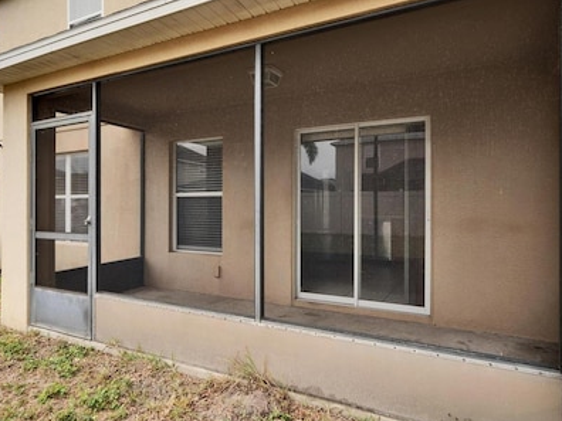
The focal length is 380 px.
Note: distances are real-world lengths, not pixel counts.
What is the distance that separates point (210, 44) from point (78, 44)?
1322 mm

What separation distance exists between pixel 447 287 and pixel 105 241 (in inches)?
185

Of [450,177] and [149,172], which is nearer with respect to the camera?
[450,177]

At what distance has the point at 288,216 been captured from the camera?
4.80 m

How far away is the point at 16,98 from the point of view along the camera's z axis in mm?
4480

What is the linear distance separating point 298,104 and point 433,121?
1592 mm

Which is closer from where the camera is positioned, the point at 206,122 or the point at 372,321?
the point at 372,321

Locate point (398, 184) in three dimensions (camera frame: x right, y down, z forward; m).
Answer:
(1.30, -0.29, 4.27)

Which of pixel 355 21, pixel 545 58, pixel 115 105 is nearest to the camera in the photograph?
pixel 355 21

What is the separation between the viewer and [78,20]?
4823 millimetres

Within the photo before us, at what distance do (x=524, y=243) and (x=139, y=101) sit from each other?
480 centimetres

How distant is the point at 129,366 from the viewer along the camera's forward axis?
11.7ft

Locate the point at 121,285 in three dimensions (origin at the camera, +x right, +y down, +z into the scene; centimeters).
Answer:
(-234, 110, 560)

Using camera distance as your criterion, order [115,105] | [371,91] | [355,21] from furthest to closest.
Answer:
[115,105], [371,91], [355,21]

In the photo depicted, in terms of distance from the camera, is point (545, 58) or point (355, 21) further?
point (545, 58)

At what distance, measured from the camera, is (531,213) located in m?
3.74

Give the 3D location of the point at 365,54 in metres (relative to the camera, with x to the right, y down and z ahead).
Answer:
(0.79, -1.47, 3.60)

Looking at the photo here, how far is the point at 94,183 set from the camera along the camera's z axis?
158 inches

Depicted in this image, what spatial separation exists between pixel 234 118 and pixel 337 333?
137 inches

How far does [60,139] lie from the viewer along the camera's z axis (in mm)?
5236

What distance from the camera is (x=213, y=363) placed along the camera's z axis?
3297 mm

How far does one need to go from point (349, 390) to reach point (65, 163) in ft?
14.6

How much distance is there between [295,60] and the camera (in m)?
3.76
